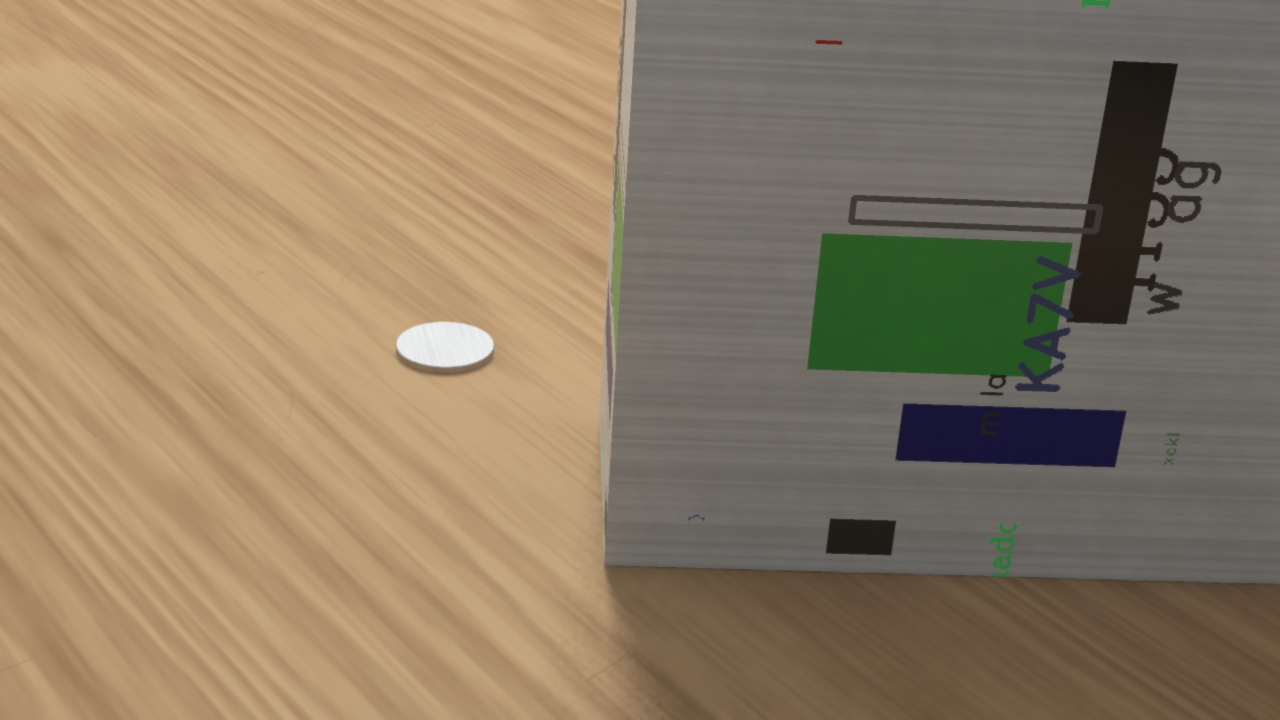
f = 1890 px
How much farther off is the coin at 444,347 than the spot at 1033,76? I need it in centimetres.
Roughly 12.2 centimetres.
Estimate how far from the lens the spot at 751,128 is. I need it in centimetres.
Close to 33.7 centimetres.
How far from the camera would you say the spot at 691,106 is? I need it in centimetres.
33.5 centimetres.
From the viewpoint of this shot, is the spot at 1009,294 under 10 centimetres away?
no
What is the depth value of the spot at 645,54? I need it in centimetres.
Close to 33.0 centimetres.
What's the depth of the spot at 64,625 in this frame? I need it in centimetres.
It's roughly 35.3 centimetres from the lens.
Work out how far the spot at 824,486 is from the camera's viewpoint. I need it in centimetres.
The spot at 824,486 sits about 37.3 centimetres away.
